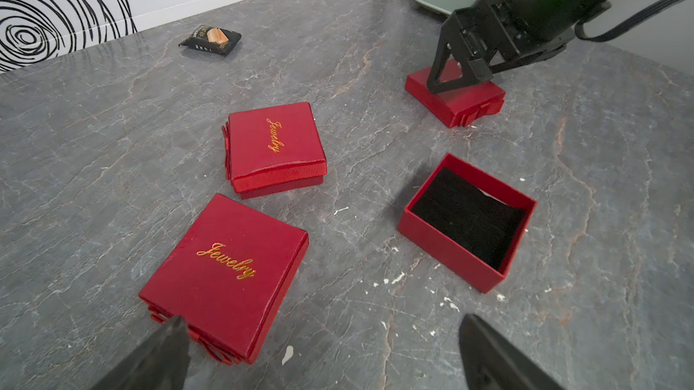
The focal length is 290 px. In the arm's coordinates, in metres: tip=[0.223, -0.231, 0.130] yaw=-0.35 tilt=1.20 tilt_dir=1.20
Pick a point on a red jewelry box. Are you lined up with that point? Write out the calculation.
Red jewelry box: pixel (220, 282)
Where the gripper would land if lowered straight down: (315, 381)
Gap right in the image: about -0.066 m
Gap up in the image: about 0.048 m
Image right, in the arm's axes = (cos(yaw), sin(yaw)) = (cos(-0.35), sin(-0.35)) = (0.939, -0.343)
Image up, in the arm's axes = (-sin(yaw), cos(yaw)) = (0.343, 0.939)
Move = gap right * image right + gap up * image up = -0.066 * (0.939, -0.343) + 0.048 * (0.343, 0.939) = (-0.046, 0.068) m
Target = tip + move = (0.223, -0.231) + (-0.046, 0.068) = (0.177, -0.163) m
Distance to move = sqrt((-0.046)^2 + 0.068^2) = 0.082 m
Lined up (within 0.02 m)? 0.082 >= 0.02, so no
